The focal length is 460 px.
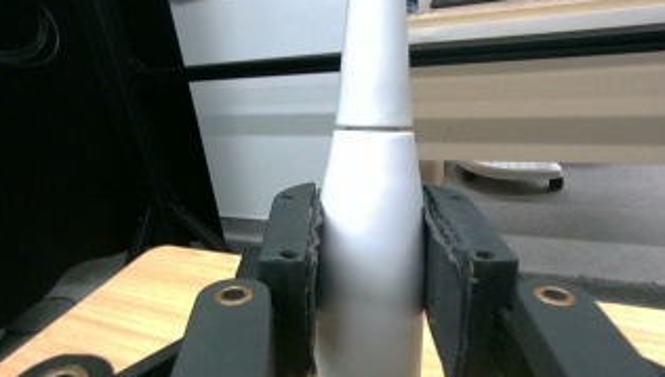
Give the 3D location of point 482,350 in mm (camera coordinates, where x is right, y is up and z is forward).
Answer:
(26, -28, 77)

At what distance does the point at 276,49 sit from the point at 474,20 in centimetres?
59.0

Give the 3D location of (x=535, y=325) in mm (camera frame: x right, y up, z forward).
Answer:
(28, -19, 64)

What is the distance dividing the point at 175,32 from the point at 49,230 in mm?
680

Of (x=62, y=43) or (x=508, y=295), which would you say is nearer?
(x=508, y=295)

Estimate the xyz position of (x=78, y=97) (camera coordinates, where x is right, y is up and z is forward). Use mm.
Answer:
(-743, 265, 1332)

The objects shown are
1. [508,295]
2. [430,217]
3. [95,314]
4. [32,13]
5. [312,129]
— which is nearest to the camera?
[508,295]

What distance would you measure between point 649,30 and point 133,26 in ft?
4.031

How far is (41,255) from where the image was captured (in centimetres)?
130.7

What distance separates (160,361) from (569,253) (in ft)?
5.190

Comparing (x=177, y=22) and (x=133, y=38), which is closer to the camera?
(x=133, y=38)

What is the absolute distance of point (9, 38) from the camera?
1161mm

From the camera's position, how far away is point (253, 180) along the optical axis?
1688mm

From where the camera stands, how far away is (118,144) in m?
1.459

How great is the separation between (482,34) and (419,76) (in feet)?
0.719

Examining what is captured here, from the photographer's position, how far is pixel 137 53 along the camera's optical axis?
131.6 centimetres

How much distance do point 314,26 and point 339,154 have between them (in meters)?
1.330

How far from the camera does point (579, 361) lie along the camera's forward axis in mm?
56

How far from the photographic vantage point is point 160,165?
1432 mm

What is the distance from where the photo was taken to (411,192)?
97 mm

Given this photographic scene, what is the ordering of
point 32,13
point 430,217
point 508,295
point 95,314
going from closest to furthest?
point 508,295 → point 430,217 → point 95,314 → point 32,13

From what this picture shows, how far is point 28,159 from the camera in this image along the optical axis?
123.5 cm
